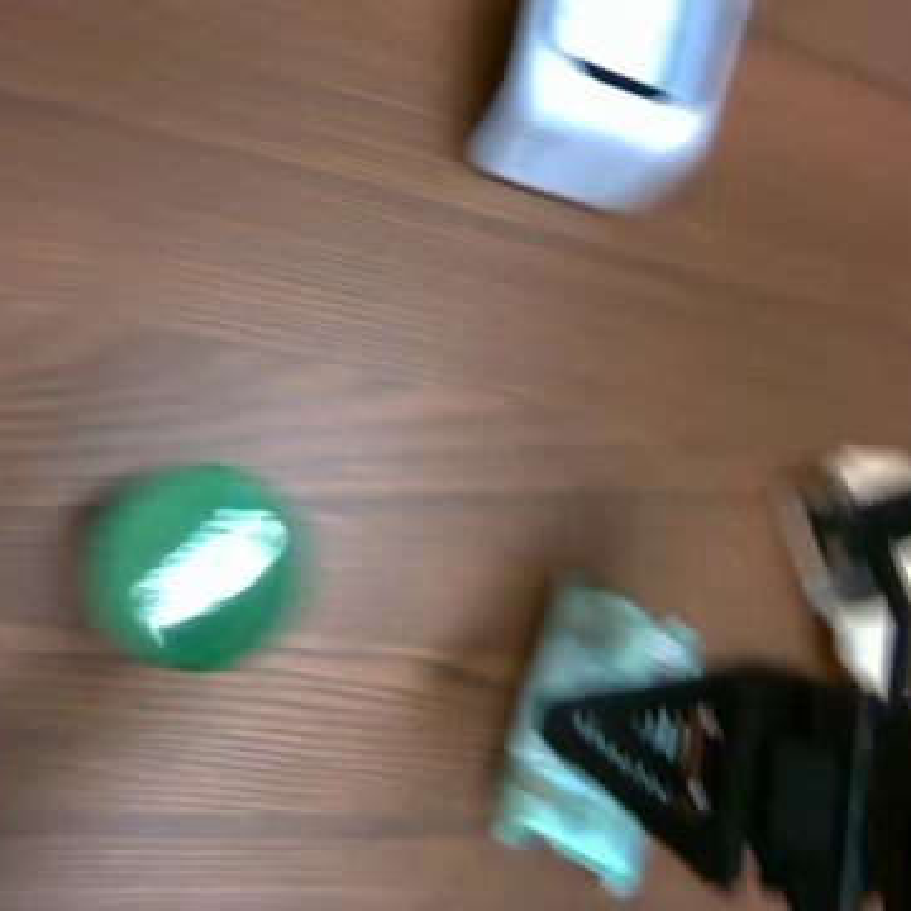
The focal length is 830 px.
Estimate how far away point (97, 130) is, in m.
0.345
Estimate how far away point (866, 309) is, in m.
0.494
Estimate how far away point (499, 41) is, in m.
0.422
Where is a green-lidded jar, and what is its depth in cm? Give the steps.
Location: (193, 542)
Edge pixels: (87, 568), (302, 568)
Size in the image = 302 - 87 = 215 px
Physical size: about 6.6 cm
Distance from the camera = focal length * physical size / size in the image = 830 * 6.6 / 215 = 25.5 cm
